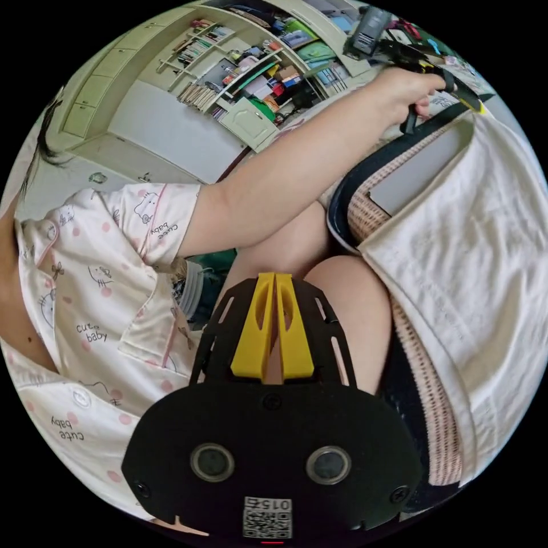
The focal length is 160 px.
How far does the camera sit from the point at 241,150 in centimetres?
262.8

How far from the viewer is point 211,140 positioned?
221.0 cm

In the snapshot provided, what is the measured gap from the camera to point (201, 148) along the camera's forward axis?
2.280 metres

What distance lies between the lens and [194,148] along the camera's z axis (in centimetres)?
222.1

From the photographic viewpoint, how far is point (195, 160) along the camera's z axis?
2452 mm
